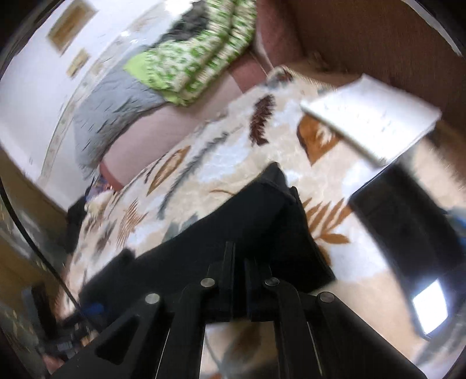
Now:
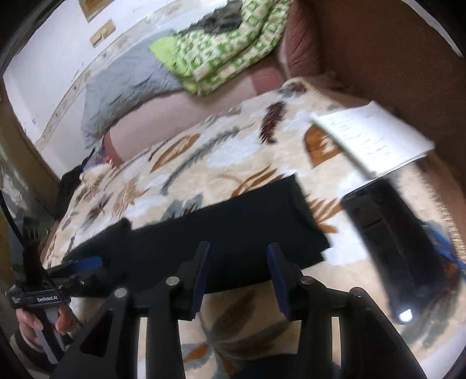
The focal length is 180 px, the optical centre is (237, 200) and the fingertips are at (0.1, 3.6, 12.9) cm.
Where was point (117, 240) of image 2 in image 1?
[122, 272]
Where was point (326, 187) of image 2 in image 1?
[330, 186]
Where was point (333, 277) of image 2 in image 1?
[348, 298]
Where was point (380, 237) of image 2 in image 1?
[399, 239]
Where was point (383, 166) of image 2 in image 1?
[391, 149]
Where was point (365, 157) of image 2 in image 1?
[370, 141]
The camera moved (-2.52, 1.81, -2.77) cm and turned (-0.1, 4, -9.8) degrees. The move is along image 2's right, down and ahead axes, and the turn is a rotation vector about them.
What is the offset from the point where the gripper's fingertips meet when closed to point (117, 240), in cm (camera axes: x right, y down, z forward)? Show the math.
Same point in image 1: (122, 272)
Lens distortion: too large to triangulate
Depth ≈ 26.8 cm
Right of the camera ≈ -21.9 cm
Down from the camera ≈ 7.1 cm
Offset = (right, down, depth) - fingertips = (-21.9, 7.1, 26.8) - (0.1, 3.6, 12.9) = (-22.0, 3.5, 13.9) cm
Between the fingers? no
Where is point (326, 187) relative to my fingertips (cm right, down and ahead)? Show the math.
Same point in image 1: (330, 186)
Lens distortion: too large to triangulate
Depth ≈ 20.9 cm
Right of the camera ≈ 11.4 cm
Down from the camera ≈ -1.7 cm
Offset = (right, down, depth) - fingertips = (11.4, -1.7, 20.9) - (0.1, 3.6, 12.9) = (11.3, -5.3, 8.0) cm
Between the fingers? no
